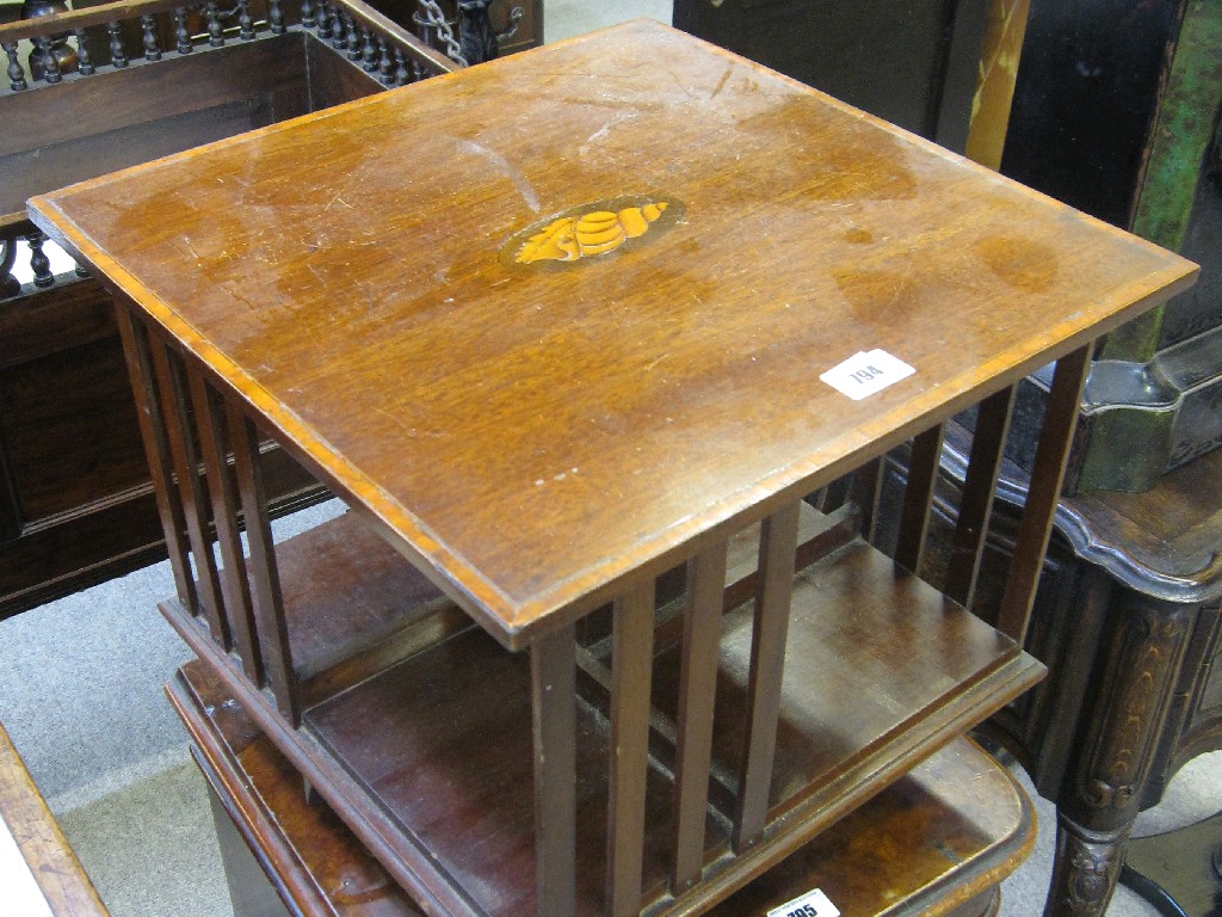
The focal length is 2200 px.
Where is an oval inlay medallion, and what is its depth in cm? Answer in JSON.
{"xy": [592, 229], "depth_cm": 128.2}
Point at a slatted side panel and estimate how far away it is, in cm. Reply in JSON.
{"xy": [214, 511], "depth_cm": 131.5}
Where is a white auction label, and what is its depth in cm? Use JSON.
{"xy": [866, 373], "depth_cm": 116.6}
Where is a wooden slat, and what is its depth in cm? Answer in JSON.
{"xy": [766, 672], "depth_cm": 121.6}
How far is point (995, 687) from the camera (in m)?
1.37
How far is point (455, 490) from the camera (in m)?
1.08
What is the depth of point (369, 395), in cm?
114.8
